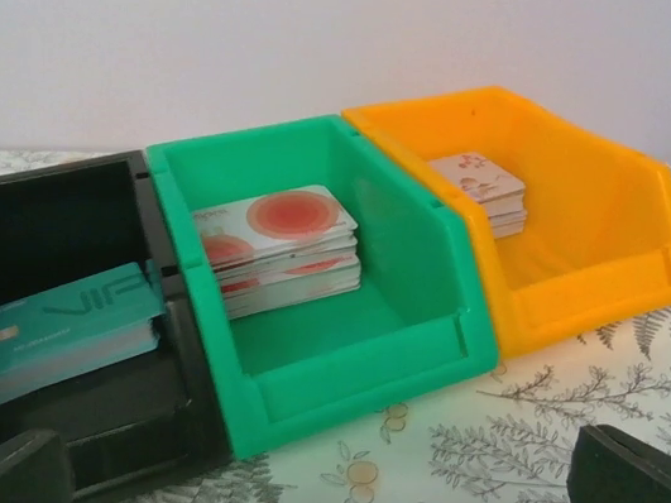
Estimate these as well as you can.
Prompt: I'm trying to figure out if pixel (629,43) or pixel (477,321) is closer to the camera. Which?
Response: pixel (477,321)

Prompt: I need the actual distance from pixel (477,321) to pixel (209,437), not the on-screen one. Give it in cm.
Response: 12.1

Prompt: I'm checking: pixel (65,312) further than 40 centimetres from the camera? Yes or no?
Response: No

Prompt: How far is pixel (65,312) located from pixel (526,60), in cm?
Response: 36.7

